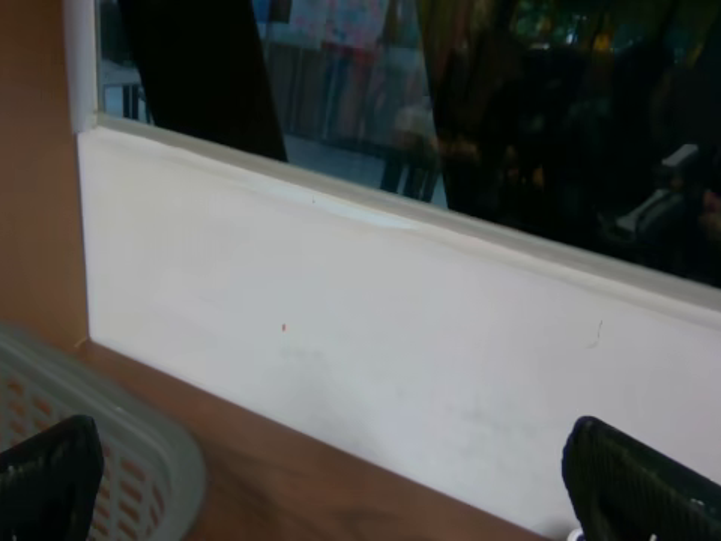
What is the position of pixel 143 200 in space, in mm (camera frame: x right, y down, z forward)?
(-308, -99, 671)

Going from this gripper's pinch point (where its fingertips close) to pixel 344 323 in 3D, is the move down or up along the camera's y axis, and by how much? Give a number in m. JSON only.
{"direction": "down", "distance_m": 0.036}

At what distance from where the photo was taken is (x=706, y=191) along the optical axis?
0.510m

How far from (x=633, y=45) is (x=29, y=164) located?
0.704 m

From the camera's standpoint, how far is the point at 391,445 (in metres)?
0.693

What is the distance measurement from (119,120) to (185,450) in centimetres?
53.2

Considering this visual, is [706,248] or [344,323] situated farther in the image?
[344,323]

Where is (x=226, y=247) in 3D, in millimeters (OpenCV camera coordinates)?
(-184, -32, 656)

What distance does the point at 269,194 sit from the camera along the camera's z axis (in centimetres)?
60.6

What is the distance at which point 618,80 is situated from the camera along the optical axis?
49.4 centimetres

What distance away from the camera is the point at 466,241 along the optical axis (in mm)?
559

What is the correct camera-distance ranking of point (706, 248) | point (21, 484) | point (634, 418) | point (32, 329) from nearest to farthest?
point (21, 484), point (706, 248), point (634, 418), point (32, 329)

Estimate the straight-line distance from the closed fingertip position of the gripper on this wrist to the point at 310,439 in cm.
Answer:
67.4

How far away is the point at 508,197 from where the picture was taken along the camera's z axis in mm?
567

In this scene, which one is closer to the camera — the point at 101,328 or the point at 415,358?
the point at 415,358

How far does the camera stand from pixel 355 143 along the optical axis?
0.596m

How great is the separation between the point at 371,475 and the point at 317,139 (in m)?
0.470

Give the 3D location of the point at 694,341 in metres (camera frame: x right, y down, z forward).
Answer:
(0.341, 0.073, 0.517)

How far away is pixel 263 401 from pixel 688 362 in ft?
1.789

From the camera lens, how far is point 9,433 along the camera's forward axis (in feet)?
1.360

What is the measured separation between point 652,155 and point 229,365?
1.985ft

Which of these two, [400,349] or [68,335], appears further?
[68,335]

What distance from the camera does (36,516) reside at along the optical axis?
75 mm

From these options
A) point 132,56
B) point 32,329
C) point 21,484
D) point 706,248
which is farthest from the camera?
point 32,329

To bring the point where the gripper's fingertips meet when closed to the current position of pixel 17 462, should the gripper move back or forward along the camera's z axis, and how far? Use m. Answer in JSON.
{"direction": "back", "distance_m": 0.025}

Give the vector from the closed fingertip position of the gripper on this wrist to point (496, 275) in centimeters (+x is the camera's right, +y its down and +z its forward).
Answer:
(15.8, -2.8, 46.1)

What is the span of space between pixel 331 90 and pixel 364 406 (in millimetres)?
418
